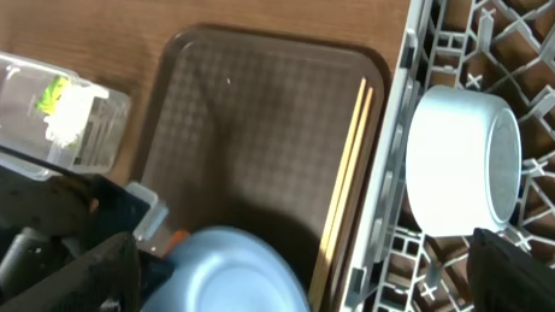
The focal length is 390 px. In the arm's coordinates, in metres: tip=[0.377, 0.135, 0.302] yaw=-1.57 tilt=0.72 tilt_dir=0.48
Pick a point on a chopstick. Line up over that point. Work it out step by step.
Chopstick: pixel (349, 159)
Where the gripper would land: (411, 221)
Gap right in the picture ≈ -0.074 m
Gap up in the picture ≈ 0.054 m
Picture right, in the arm's axes = (cos(yaw), sin(yaw)) = (cos(-1.57), sin(-1.57)) = (0.001, -1.000)
Picture up, in the arm's axes = (-sin(yaw), cos(yaw)) = (1.000, 0.001)
Move = gap right × picture right + gap up × picture up = -0.074 × (0.001, -1.000) + 0.054 × (1.000, 0.001) = (0.054, 0.074) m
New position = tip + move = (0.377, 0.135) + (0.054, 0.074) = (0.431, 0.209) m
Distance to move = √(0.054² + 0.074²) = 0.092 m
Lined up before the move (within 0.02 m)? 0.092 ≥ 0.02, so no
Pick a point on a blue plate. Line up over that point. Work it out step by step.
Blue plate: pixel (231, 296)
Where the gripper would land: (411, 221)
Gap right in the picture ≈ -0.211 m
Gap up in the picture ≈ -0.094 m
Picture right, in the arm's axes = (cos(yaw), sin(yaw)) = (cos(-1.57), sin(-1.57)) = (0.001, -1.000)
Picture up, in the arm's axes = (-sin(yaw), cos(yaw)) = (1.000, 0.001)
Move = gap right × picture right + gap up × picture up = -0.211 × (0.001, -1.000) + (-0.094) × (1.000, 0.001) = (-0.094, 0.211) m
New position = tip + move = (0.377, 0.135) + (-0.094, 0.211) = (0.283, 0.346) m
Distance to move = √((-0.094)² + 0.211²) = 0.231 m
Lined up before the move (within 0.02 m)? 0.231 ≥ 0.02, so no
